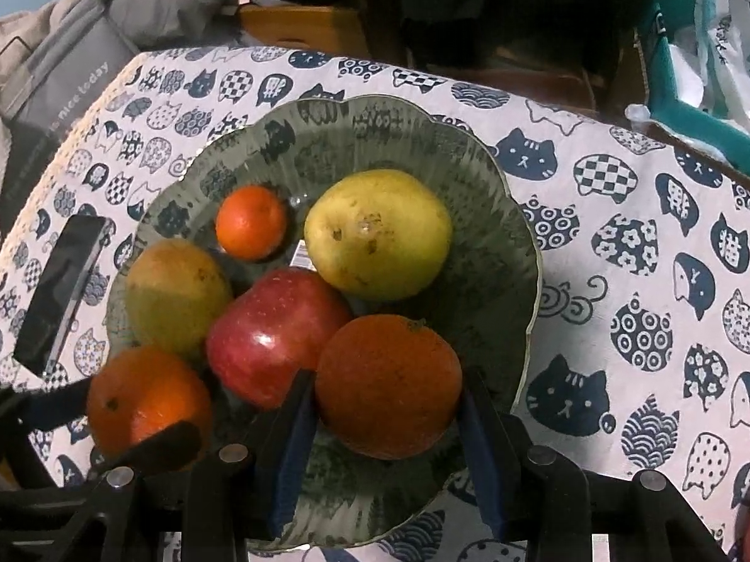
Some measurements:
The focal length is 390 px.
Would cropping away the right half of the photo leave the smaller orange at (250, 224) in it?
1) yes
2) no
1) yes
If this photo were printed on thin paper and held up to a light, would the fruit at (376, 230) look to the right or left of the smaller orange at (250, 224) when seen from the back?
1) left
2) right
1) left
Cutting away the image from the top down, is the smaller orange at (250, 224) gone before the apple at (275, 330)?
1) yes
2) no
1) yes
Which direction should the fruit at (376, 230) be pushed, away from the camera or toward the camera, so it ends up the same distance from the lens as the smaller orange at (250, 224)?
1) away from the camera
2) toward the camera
1) away from the camera
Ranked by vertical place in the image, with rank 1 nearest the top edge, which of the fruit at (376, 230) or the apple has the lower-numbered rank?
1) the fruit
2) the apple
1) the fruit
